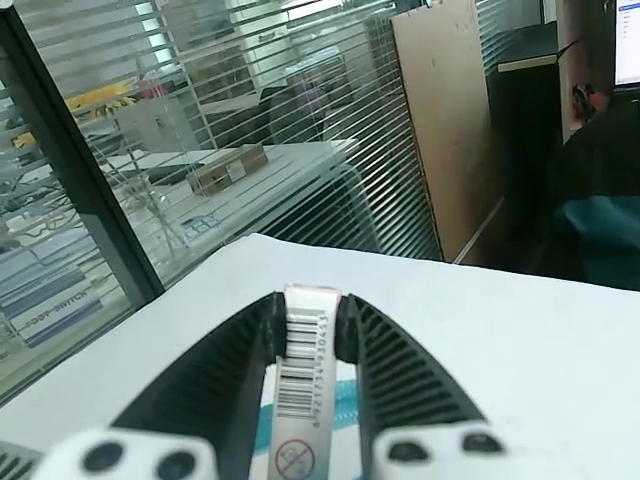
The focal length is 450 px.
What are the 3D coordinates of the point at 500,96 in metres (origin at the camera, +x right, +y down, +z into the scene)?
(0.563, -0.418, 1.383)

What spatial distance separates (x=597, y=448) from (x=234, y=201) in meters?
0.640

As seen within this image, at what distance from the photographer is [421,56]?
1.066 metres

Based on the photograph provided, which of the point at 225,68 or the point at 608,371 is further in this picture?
the point at 225,68

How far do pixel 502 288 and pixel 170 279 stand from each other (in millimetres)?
510

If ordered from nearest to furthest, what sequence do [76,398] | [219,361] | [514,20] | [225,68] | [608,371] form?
[219,361] < [608,371] < [76,398] < [225,68] < [514,20]

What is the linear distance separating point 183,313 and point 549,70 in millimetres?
1333

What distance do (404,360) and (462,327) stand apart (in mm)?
371

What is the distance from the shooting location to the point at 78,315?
0.650m

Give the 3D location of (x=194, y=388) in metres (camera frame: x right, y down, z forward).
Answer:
(-0.024, 0.031, 0.091)

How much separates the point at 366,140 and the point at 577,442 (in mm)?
813

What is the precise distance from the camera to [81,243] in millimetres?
634

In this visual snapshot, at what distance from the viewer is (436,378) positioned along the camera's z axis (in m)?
0.095

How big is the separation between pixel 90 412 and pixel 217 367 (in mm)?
494

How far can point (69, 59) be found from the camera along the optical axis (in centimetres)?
59.0

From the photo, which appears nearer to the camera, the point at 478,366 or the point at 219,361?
the point at 219,361

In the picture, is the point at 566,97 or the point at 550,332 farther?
the point at 566,97

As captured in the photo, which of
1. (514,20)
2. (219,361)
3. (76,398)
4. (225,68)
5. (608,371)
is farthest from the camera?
(514,20)

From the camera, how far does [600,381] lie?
13.83 inches

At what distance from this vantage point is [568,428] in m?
0.329

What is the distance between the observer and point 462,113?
4.041 ft

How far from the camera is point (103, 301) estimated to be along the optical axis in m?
0.672

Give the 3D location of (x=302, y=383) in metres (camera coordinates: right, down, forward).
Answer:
(-0.004, 0.045, 0.135)
